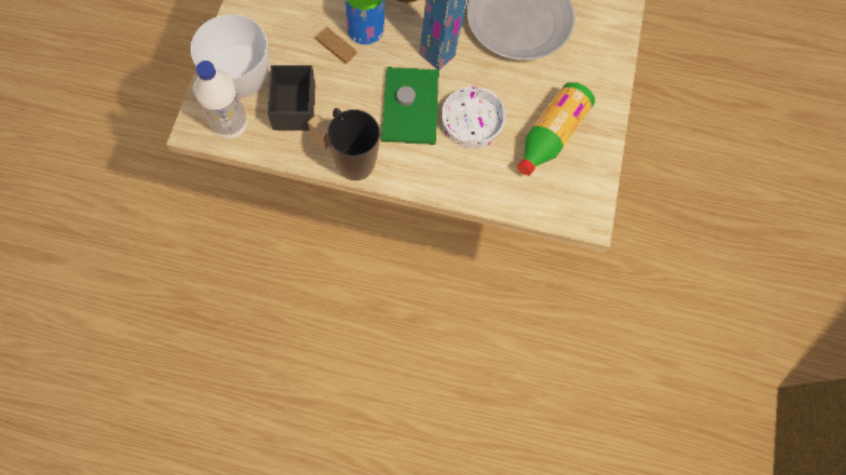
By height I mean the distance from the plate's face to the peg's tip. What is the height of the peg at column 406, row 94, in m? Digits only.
0.012
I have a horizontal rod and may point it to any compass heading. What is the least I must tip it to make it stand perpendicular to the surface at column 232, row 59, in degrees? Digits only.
90
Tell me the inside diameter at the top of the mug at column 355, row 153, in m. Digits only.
0.085
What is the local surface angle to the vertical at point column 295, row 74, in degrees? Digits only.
1
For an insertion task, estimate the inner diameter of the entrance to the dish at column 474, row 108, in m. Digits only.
0.112
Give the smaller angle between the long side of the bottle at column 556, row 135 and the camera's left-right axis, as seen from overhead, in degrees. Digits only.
55
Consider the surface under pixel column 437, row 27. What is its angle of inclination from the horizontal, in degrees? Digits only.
90
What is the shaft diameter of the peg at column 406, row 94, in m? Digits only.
0.035
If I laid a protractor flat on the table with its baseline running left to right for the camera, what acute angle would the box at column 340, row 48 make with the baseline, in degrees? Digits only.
42
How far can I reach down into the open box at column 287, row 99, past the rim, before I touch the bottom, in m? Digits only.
0.060
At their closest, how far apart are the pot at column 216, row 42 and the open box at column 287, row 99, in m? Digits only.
0.010
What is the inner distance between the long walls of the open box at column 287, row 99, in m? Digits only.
0.071
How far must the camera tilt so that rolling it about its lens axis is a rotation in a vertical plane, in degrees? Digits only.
71
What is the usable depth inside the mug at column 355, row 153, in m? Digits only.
0.115
